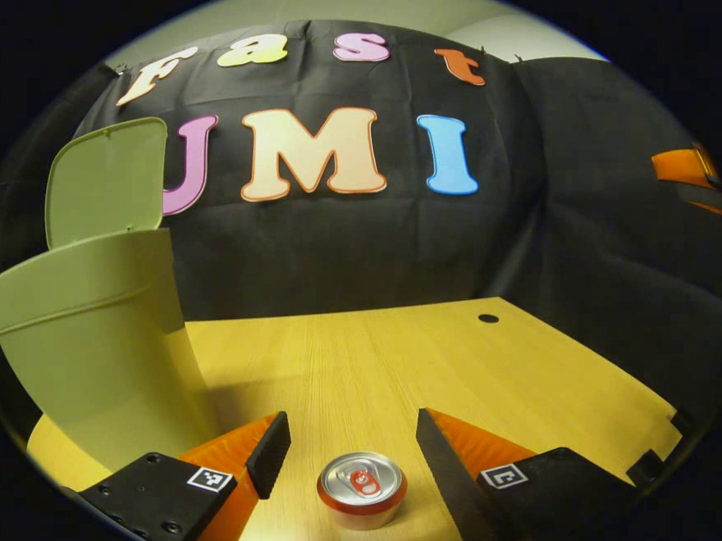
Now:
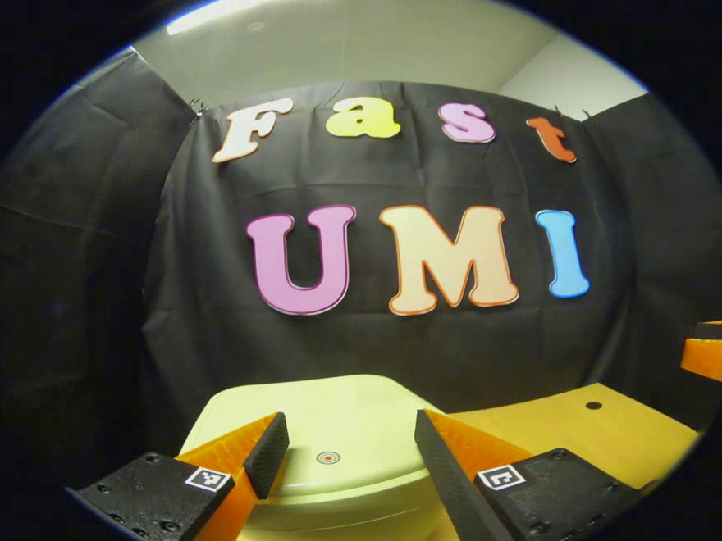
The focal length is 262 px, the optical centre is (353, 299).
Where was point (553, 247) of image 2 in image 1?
[434, 147]
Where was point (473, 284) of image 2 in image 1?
[332, 171]
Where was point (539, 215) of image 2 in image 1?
[421, 118]
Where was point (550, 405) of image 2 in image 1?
[434, 309]
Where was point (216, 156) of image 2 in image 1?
[119, 101]
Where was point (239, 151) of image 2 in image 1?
[138, 92]
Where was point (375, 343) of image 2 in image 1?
[233, 238]
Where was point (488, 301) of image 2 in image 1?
[349, 188]
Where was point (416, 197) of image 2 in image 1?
[284, 103]
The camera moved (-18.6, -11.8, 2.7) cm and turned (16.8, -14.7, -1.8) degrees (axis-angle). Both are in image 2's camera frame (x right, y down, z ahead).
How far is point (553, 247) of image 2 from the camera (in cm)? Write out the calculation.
Match in image 1: (434, 147)
Lens distortion: too large to triangulate
Estimated depth: about 56.8 cm
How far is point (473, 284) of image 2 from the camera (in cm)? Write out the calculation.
Match in image 1: (332, 171)
Lens distortion: too large to triangulate
Estimated depth: about 60.7 cm
